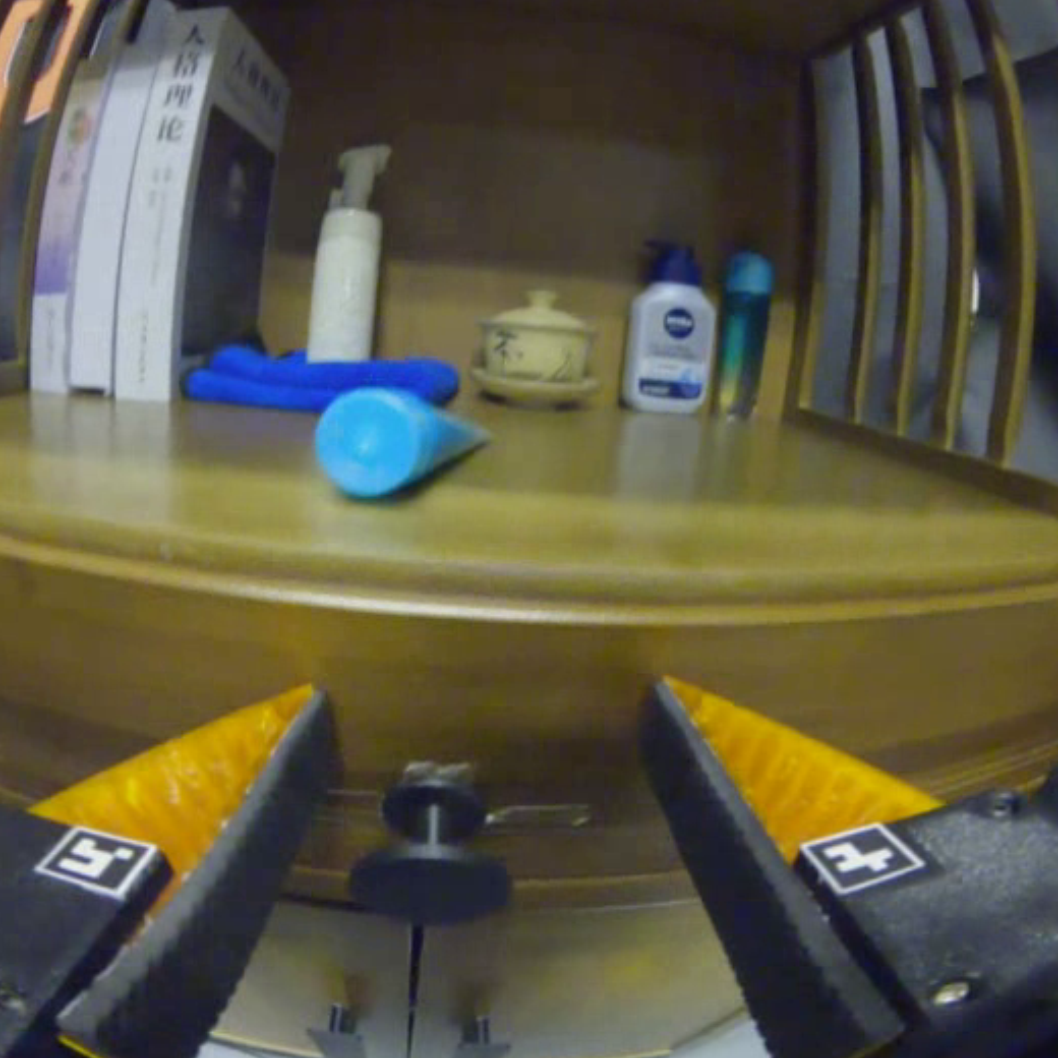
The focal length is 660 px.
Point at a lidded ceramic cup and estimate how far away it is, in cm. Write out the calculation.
Position in the image: (534, 350)
Endpoints: (481, 347), (591, 347)
Span in the image = 591 − 481 = 110 px
Real span ≈ 6.9 cm
Depth = focal length × real span / span in the image = 660 × 6.9 / 110 = 41.4 cm
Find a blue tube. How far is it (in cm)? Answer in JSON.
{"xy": [389, 440], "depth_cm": 17.8}
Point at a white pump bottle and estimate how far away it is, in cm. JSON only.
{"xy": [346, 263], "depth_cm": 40.9}
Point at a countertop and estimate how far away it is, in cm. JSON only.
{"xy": [599, 511], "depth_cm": 18.6}
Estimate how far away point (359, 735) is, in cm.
13.6
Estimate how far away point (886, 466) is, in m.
0.291
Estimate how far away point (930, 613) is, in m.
0.138
